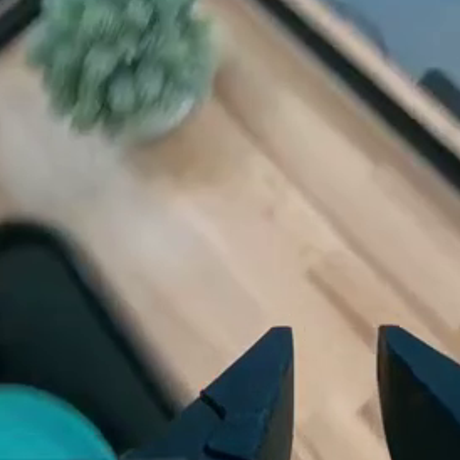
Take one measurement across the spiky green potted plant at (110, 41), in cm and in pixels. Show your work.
Physical size ~ 13.9 cm
Edge pixels: (35, 28), (215, 61)
Size in the image = sqrt((215 - 35)**2 + (61 - 28)**2) = 183 px
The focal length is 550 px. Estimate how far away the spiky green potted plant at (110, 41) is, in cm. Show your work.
Depth = focal length * physical size / size in the image = 550 * 13.9 / 183 = 41.8 cm
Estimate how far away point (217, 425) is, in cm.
6.6
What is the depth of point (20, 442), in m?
0.458
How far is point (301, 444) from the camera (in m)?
0.430
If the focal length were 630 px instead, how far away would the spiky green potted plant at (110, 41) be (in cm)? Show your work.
Depth = focal length * physical size / size in the image = 630 * 13.9 / 183 = 47.9 cm
